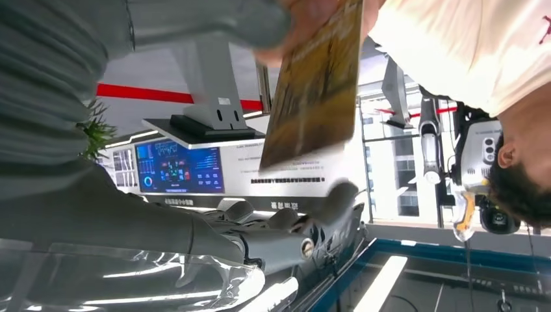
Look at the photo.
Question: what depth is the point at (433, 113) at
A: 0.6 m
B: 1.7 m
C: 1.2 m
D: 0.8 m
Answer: B

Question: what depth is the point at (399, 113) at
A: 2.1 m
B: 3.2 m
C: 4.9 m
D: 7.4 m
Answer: B

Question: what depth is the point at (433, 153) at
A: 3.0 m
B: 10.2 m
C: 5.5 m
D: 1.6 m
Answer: D

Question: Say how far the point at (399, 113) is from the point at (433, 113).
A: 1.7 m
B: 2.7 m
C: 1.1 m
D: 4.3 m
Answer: A

